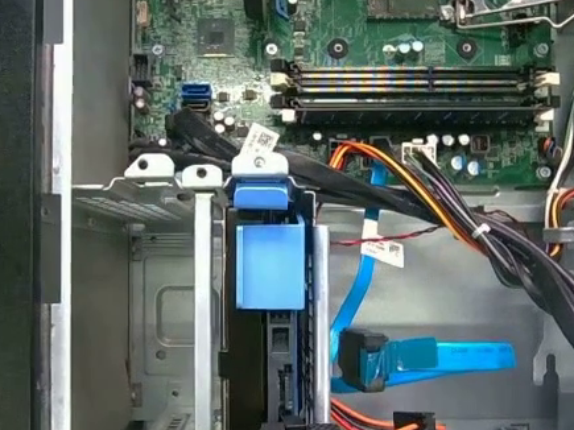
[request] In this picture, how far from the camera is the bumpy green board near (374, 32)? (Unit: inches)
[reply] ~12.4in
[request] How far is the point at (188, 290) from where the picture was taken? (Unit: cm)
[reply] ~31.1cm
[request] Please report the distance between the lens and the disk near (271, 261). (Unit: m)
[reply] ~0.161m
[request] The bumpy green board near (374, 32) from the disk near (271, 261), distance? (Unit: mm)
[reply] ~203mm
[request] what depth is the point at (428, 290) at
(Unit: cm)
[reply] ~32.0cm
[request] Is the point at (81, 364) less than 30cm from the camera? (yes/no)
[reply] yes
